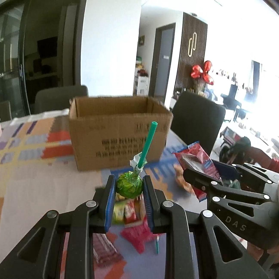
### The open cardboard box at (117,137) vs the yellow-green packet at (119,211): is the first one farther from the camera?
yes

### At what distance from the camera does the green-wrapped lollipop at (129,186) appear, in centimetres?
11.0 centimetres

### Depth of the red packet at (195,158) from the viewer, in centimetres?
16.8 centimetres

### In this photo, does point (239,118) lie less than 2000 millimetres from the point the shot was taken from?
no

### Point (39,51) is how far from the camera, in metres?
2.063 metres

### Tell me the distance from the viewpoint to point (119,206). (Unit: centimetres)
22.9 centimetres

